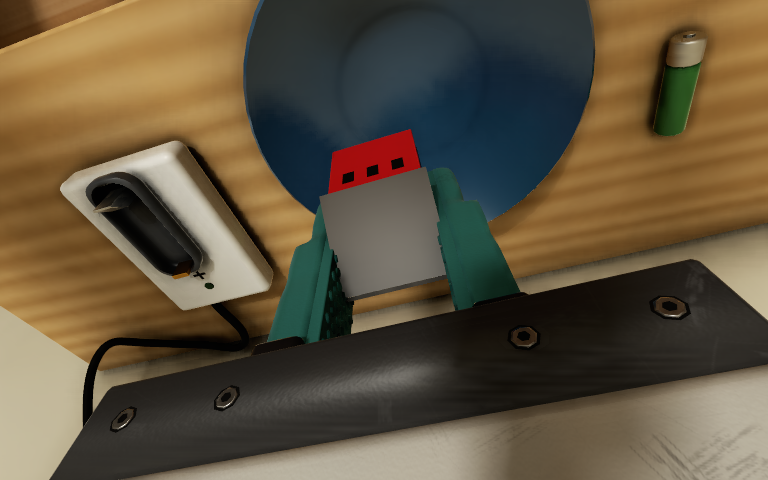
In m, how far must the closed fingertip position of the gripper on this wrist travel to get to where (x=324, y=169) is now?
0.062

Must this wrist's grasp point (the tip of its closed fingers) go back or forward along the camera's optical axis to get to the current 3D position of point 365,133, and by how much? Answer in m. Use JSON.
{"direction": "forward", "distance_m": 0.054}

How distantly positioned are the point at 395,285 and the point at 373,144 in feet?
0.192

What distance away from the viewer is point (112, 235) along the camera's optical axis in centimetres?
21.9

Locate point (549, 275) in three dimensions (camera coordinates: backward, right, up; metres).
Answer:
(-0.289, 0.126, -0.027)

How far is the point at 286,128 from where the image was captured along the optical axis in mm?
179

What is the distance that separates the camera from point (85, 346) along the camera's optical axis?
0.325 m

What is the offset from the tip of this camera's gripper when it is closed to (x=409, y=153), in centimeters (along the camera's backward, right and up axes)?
(2.1, 0.7, 1.6)

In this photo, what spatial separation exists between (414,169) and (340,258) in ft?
0.122

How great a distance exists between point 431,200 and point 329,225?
3.3 centimetres

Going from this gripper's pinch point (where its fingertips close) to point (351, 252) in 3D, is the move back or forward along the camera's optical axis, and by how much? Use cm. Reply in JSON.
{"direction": "back", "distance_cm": 3.4}

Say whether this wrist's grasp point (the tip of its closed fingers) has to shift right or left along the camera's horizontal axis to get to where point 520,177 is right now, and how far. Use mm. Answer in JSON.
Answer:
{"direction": "right", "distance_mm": 69}

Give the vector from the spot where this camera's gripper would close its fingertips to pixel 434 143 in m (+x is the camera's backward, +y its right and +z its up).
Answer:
(-0.059, 0.026, 0.040)

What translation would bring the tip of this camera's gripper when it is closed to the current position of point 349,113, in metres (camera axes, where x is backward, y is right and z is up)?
(-0.046, -0.020, 0.052)

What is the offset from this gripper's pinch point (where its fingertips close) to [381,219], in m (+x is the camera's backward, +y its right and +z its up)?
(0.035, -0.003, -0.008)

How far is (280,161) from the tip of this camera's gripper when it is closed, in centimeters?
6.5

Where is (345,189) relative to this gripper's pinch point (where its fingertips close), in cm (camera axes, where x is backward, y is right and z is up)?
(3.1, -1.4, 0.2)

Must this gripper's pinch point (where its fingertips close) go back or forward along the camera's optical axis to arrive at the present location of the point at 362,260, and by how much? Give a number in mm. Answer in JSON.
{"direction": "back", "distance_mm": 35}

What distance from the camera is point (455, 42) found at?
17.8 cm

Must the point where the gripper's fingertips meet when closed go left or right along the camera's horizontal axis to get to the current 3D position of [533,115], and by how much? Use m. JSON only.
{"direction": "right", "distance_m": 0.070}
